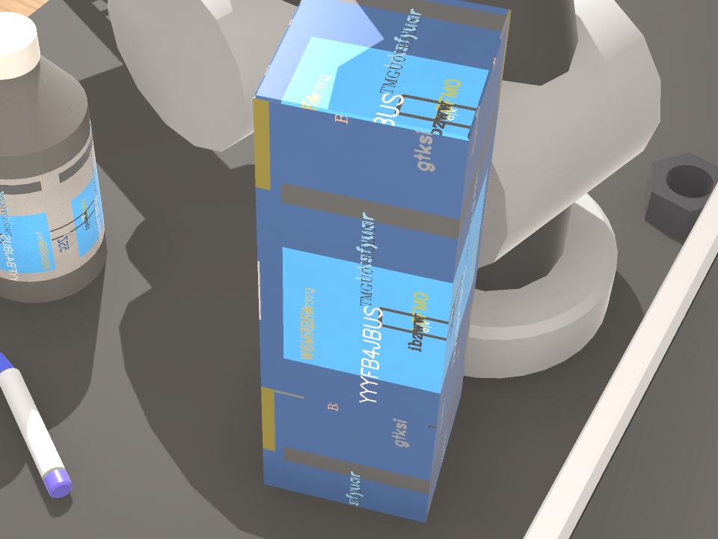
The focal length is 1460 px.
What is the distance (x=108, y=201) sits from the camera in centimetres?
74.7

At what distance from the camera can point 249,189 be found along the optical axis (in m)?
0.757

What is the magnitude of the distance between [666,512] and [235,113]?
262mm

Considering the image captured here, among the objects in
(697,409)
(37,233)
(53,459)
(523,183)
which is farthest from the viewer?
(37,233)

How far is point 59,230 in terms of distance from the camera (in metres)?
0.670

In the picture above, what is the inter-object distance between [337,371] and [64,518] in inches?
5.65

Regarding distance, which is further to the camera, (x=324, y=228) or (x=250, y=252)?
(x=250, y=252)

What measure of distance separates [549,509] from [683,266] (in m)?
0.100

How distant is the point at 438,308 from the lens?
0.521m

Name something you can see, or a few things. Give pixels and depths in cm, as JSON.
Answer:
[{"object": "pen", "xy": [34, 430], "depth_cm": 63.3}]

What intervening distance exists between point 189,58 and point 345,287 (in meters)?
0.161

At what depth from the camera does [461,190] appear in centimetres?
47.8

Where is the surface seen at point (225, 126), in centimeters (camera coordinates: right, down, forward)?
(-5.9, -6.3, 64.2)

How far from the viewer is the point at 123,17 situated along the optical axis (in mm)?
659

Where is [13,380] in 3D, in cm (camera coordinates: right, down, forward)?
(-15.4, 5.0, 65.2)

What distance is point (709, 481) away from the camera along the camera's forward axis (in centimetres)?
52.4

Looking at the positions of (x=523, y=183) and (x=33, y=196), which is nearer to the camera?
(x=523, y=183)

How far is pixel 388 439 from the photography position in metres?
0.584
